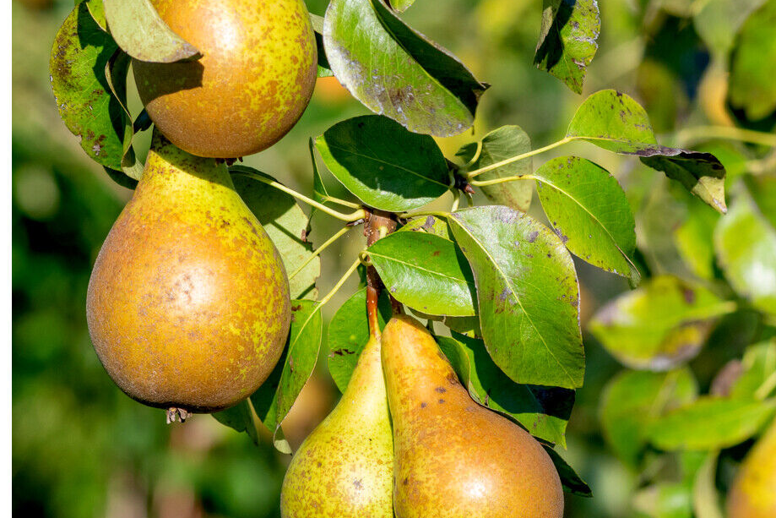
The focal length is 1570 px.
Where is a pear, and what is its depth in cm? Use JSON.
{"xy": [225, 21], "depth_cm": 46.2}
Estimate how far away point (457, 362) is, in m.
0.52
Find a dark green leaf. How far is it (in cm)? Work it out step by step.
Position in the image: (523, 295)
Edges: (486, 205), (561, 386)
Size in pixels = sqrt((561 - 486)**2 + (386 - 205)**2) = 196 px
True size ~ 6.1 cm
Distance = focal length * true size / size in pixels = 1570 * 6.1 / 196 = 48.9 cm
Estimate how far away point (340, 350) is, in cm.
54.8
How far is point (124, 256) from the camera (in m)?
0.48
